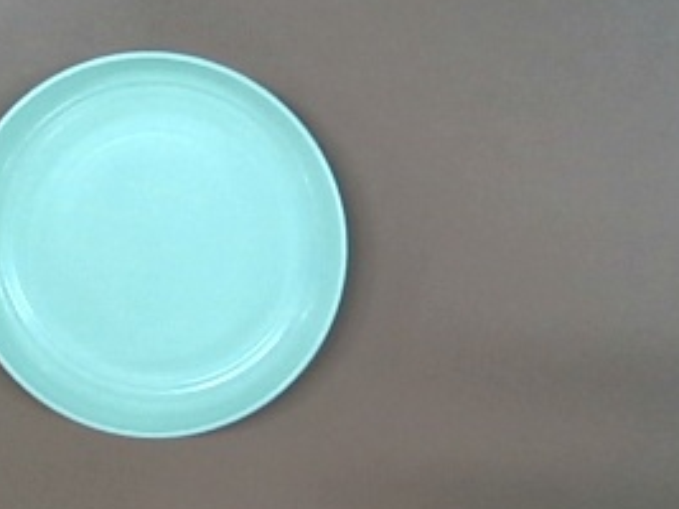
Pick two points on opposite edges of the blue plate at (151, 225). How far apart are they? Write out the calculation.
Physical size ≈ 19.9 cm
Opposite edges: (152, 54), (152, 436)
Size in pixels = 436 − 54 = 382 px
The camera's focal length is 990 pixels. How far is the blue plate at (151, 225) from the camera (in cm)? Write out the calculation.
Distance = focal length × physical size / size in pixels = 990 × 19.9 / 382 = 51.6 cm
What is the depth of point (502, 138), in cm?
51.4
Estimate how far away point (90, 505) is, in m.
0.557
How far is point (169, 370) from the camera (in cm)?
53.5
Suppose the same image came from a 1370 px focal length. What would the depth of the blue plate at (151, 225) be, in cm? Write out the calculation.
Distance = focal length × physical size / size in pixels = 1370 × 19.9 / 382 = 71.4 cm
